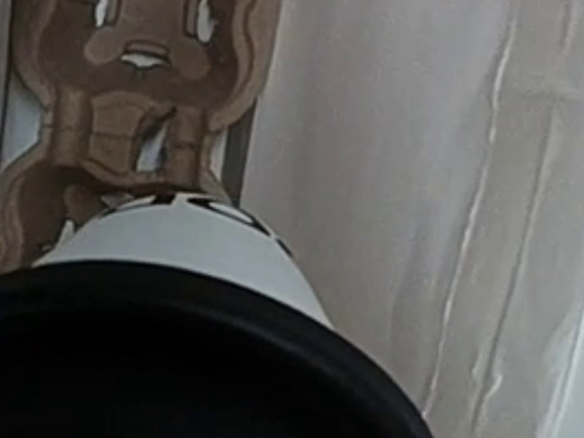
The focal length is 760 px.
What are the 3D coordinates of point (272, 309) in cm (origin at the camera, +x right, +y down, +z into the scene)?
(-0.2, 1.0, 8.3)

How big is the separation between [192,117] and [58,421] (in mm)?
243

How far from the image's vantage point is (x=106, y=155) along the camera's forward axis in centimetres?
30.1

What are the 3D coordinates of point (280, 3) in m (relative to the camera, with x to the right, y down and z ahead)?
(-0.003, -0.087, 0.300)

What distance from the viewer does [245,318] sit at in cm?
8.0

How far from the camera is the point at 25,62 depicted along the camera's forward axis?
287 mm

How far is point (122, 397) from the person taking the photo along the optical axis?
2.87 inches

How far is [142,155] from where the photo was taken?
30.5 centimetres

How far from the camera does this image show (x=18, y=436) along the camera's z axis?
6.7cm

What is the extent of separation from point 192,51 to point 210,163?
47mm

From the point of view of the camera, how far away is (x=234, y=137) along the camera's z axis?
0.997 feet

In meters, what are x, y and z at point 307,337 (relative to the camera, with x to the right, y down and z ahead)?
(0.002, 0.013, 0.082)

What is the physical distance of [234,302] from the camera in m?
0.08

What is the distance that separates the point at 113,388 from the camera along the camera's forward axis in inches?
2.90
